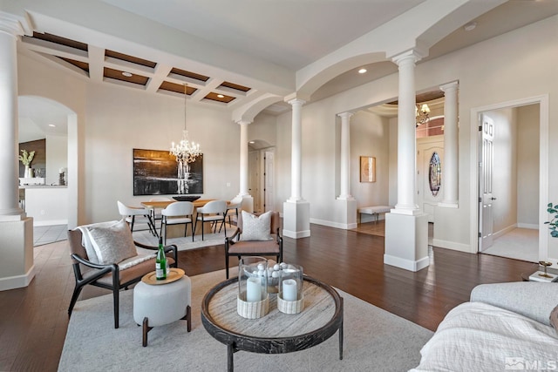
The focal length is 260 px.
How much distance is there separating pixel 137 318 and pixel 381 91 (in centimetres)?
589

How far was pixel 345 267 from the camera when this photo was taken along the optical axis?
150 inches

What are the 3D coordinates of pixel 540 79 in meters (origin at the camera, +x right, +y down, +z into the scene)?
(3.80, -1.54, 3.83)

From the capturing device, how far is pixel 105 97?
6.40m

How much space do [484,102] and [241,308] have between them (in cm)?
504

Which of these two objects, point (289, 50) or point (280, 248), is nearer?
point (280, 248)

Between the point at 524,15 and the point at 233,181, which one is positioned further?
the point at 233,181

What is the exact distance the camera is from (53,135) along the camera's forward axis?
8.98 metres

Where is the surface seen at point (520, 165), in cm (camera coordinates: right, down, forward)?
(634, -55, 695)

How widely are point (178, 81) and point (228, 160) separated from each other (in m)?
3.03

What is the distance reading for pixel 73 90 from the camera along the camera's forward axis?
5.76m

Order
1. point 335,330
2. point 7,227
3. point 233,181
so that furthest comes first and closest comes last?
point 233,181, point 7,227, point 335,330

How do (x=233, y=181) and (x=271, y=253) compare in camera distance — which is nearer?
(x=271, y=253)

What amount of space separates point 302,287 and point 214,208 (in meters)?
3.94

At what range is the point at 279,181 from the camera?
9266 mm

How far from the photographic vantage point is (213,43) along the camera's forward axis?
438 cm

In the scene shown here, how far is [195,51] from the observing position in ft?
13.8

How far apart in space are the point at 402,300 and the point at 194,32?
181 inches

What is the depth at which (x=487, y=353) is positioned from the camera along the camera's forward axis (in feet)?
3.83

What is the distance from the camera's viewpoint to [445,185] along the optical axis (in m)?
4.93

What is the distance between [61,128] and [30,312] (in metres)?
7.77

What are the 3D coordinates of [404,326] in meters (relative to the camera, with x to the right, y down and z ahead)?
(1.06, 1.18, 2.22)

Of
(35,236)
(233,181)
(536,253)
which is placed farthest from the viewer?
(233,181)
